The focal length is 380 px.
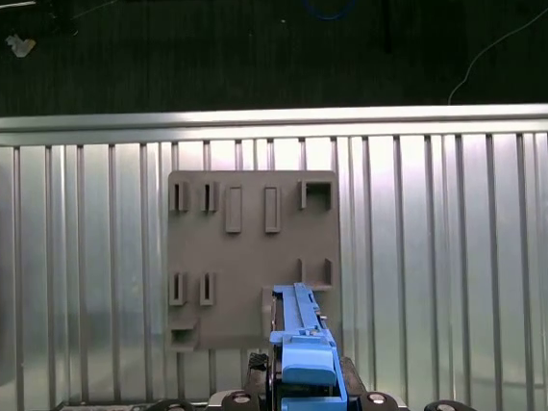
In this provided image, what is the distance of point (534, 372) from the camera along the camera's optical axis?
47.1 centimetres

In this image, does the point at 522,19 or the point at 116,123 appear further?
the point at 522,19

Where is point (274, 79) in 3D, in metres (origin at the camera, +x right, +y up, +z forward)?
(0.002, 0.431, 1.308)

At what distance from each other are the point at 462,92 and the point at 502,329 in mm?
1071

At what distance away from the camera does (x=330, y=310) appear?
1.529 feet

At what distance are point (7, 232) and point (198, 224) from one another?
240 mm

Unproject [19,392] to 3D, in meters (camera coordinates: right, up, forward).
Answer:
(-0.315, -0.231, 0.466)

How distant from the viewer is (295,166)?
1.561ft

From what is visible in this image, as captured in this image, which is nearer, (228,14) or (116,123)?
(116,123)

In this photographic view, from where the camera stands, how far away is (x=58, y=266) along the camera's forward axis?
47.0cm

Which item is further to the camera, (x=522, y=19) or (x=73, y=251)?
(x=522, y=19)

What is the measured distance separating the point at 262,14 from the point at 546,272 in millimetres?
1185

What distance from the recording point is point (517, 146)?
481 mm

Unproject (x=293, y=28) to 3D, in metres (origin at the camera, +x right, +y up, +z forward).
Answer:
(0.068, 0.610, 1.313)

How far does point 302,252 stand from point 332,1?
3.804ft

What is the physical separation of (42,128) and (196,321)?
1.006 ft

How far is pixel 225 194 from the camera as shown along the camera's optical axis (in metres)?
0.463

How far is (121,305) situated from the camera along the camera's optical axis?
46.9cm

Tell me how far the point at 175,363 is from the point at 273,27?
117.6cm

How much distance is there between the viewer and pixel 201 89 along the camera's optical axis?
130.6 centimetres

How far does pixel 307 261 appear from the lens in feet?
1.511
